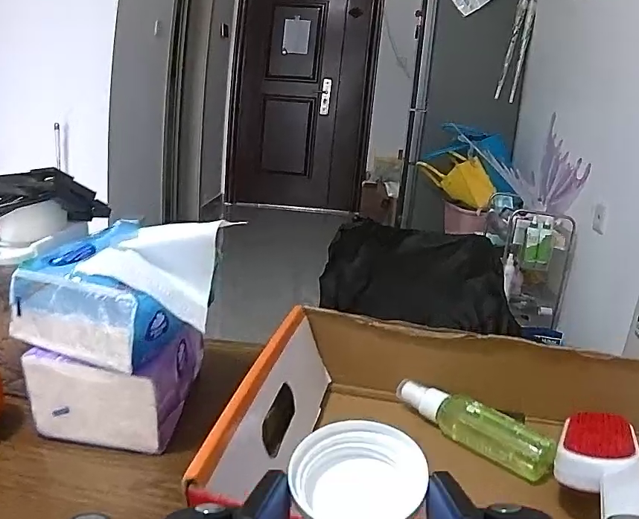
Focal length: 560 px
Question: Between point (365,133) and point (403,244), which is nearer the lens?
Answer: point (403,244)

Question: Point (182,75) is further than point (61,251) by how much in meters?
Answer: 3.25

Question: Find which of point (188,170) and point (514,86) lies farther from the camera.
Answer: point (188,170)

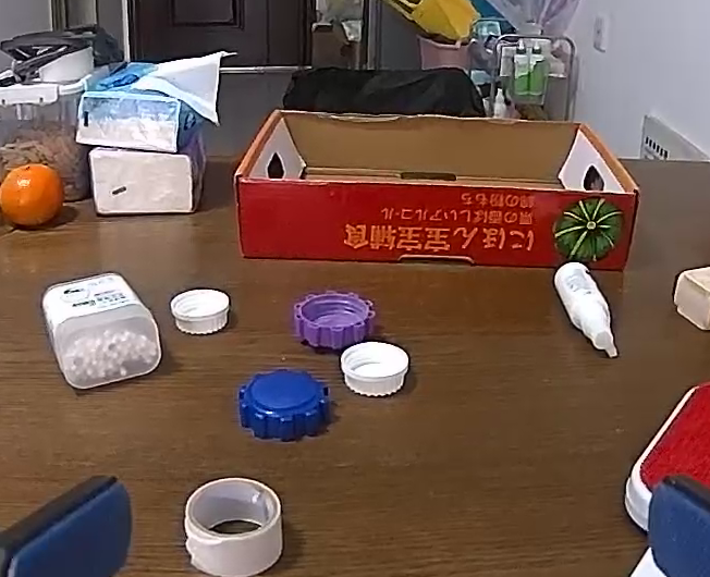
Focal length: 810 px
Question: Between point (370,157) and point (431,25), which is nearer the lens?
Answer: point (370,157)

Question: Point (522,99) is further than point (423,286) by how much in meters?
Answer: 1.63

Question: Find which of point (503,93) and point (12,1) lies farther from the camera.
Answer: point (12,1)

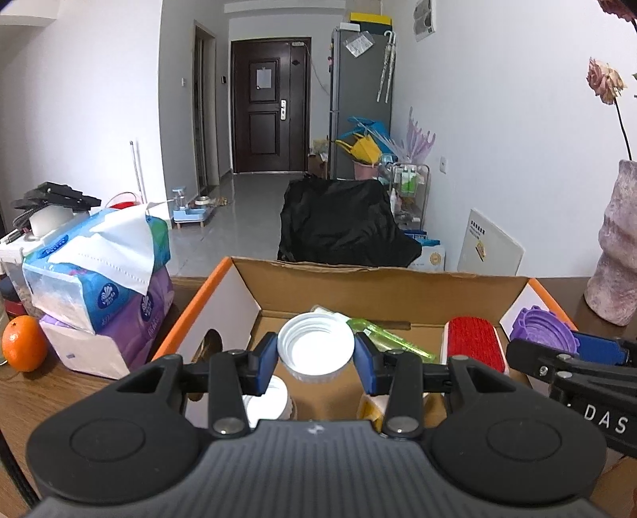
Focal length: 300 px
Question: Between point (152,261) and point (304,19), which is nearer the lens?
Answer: point (152,261)

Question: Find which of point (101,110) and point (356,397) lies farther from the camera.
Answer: point (101,110)

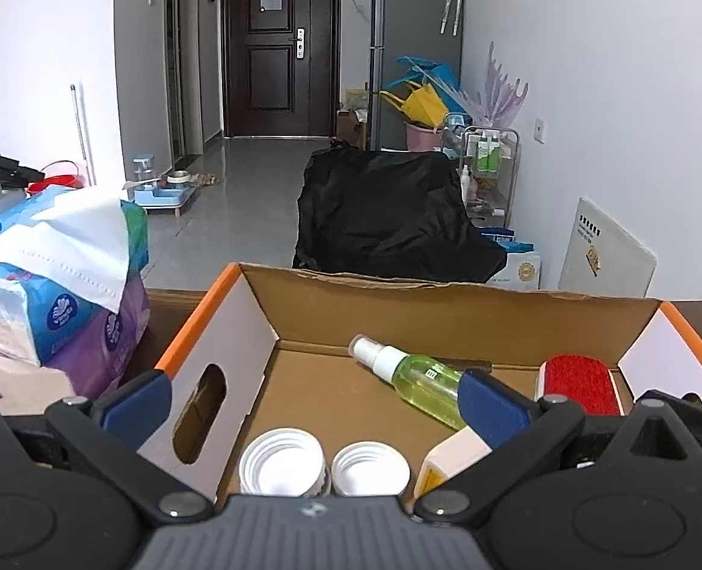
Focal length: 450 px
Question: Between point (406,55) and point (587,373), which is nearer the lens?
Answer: point (587,373)

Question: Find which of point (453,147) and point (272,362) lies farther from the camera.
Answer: point (453,147)

